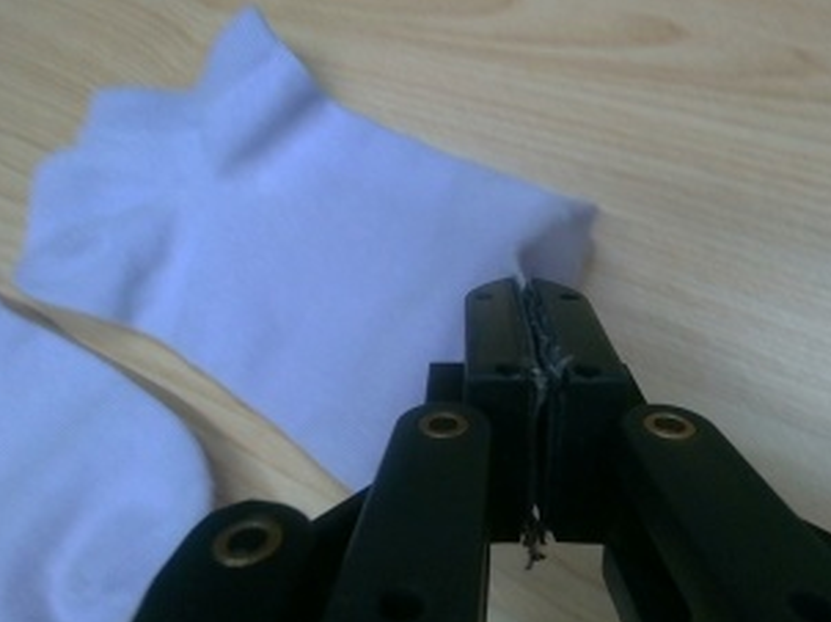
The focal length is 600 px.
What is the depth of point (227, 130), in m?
0.18
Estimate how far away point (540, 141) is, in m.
0.16
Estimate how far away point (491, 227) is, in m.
0.14
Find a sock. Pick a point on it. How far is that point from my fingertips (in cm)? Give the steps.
Where the fingertips would meet: pixel (508, 339), depth ≈ 11.2 cm
Sock: pixel (257, 229), depth ≈ 16.5 cm
Forward = object depth - fingertip depth = 16.5 - 11.2 = 5.3 cm
Right of the fingertips ≈ -6.5 cm
Down from the fingertips ≈ -2.7 cm
Distance = sqrt(forward^2 + right^2 + down^2) = sqrt(5.3^2 + (-6.5)^2 + (-2.7)^2) = 8.8 cm
